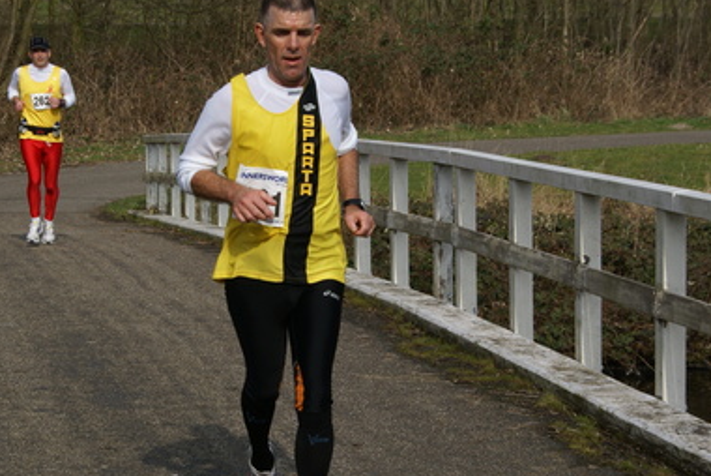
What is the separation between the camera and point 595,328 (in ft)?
28.5

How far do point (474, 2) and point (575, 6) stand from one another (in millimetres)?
3296

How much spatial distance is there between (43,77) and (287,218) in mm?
10111

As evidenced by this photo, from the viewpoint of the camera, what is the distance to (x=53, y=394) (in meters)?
8.35

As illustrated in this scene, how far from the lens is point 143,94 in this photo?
3519 cm

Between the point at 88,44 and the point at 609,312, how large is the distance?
82.2 ft

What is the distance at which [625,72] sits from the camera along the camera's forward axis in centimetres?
3819

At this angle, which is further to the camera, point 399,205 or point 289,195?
point 399,205

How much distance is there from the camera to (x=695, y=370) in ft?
51.2

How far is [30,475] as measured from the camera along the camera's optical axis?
21.8 feet

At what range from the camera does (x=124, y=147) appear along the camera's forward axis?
32.5 metres

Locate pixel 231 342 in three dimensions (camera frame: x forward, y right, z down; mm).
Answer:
(9973, -718, 600)

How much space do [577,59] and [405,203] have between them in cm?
2754

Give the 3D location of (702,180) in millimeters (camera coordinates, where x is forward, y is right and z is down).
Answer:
(21114, 4169, -684)

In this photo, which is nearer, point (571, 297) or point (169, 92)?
point (571, 297)

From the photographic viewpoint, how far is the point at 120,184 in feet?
81.0

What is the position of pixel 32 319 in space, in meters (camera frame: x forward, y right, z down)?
(10.75, -2.02, 0.51)

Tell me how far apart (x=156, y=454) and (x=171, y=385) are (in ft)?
5.19

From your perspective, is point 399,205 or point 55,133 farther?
point 55,133

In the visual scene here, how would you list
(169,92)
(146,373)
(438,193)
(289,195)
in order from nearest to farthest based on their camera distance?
(289,195), (146,373), (438,193), (169,92)

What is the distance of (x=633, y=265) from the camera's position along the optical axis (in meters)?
16.1

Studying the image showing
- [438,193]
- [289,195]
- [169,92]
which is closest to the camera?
[289,195]

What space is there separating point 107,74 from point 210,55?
2.31m
